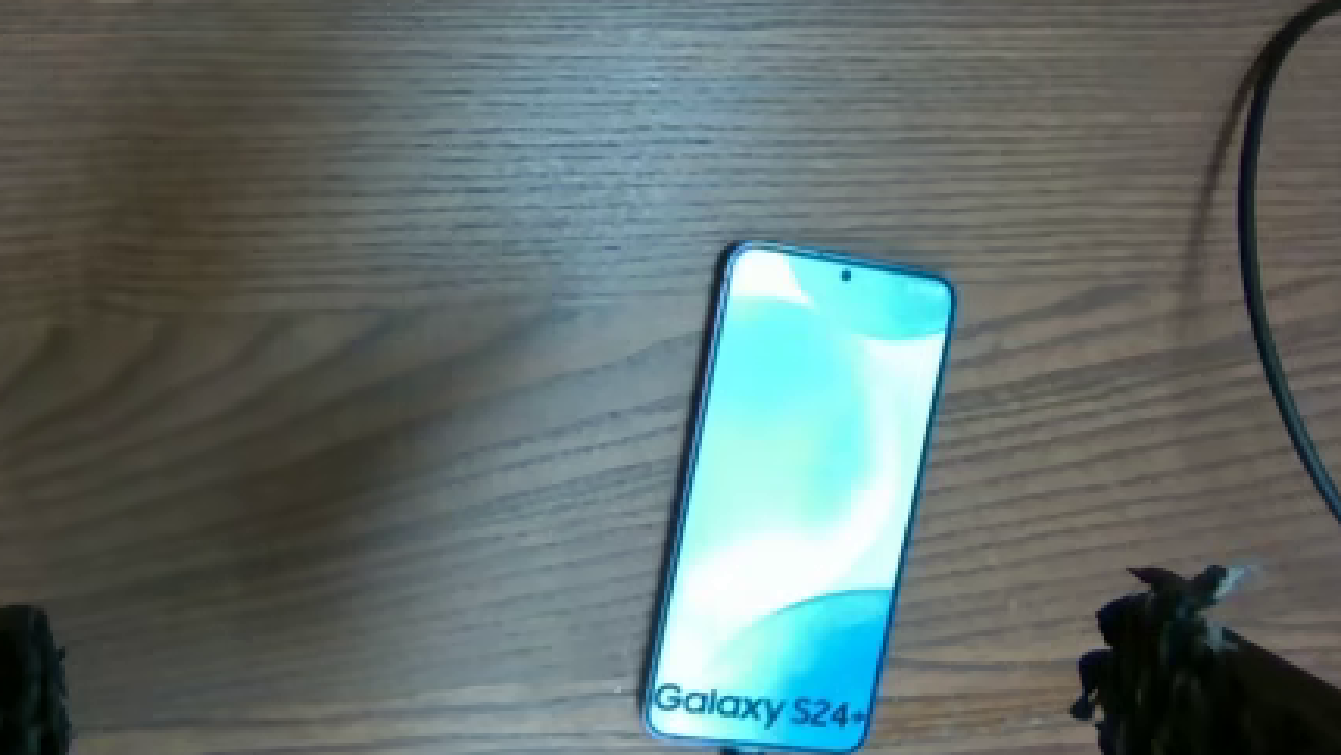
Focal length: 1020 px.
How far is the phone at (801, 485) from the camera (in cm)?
32.4
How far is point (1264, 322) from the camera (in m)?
0.317
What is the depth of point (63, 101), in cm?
28.2
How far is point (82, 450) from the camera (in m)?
0.292
